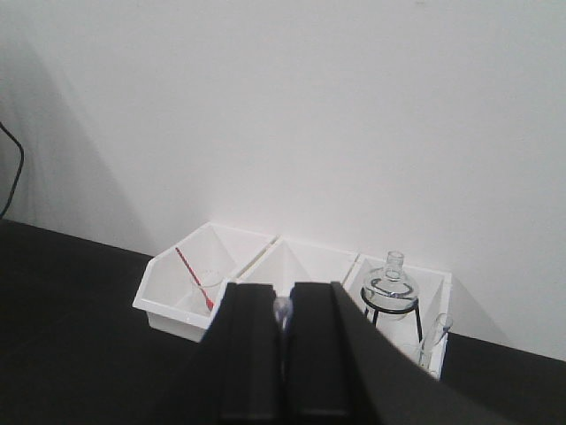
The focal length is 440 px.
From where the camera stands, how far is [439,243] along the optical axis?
2.402 ft

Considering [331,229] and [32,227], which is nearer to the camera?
[331,229]

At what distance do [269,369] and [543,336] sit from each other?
78.4 cm

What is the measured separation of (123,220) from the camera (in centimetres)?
99.2

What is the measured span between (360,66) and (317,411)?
0.67m

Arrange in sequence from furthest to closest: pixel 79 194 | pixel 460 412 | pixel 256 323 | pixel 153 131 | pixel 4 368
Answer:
1. pixel 79 194
2. pixel 153 131
3. pixel 4 368
4. pixel 256 323
5. pixel 460 412

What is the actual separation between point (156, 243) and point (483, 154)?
0.68 metres

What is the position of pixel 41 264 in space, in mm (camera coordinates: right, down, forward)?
(-515, 139, 940)

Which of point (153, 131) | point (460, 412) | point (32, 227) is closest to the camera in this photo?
point (460, 412)

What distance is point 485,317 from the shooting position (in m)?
0.74

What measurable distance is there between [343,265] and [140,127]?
490 millimetres

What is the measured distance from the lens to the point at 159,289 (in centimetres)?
75.1

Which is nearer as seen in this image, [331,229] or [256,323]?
[256,323]

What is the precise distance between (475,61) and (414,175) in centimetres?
19.0

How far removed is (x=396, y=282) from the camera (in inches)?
24.60

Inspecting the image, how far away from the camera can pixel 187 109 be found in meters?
0.84

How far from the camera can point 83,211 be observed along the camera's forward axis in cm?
102.8

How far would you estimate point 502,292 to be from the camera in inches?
28.28

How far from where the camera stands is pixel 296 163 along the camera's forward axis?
2.575 feet

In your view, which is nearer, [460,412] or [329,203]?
[460,412]

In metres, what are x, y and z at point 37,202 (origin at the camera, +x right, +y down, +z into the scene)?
(-0.599, 0.007, 1.076)

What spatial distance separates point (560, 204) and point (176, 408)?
2.342 feet

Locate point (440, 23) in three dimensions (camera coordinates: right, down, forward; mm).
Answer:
(228, -253, 631)
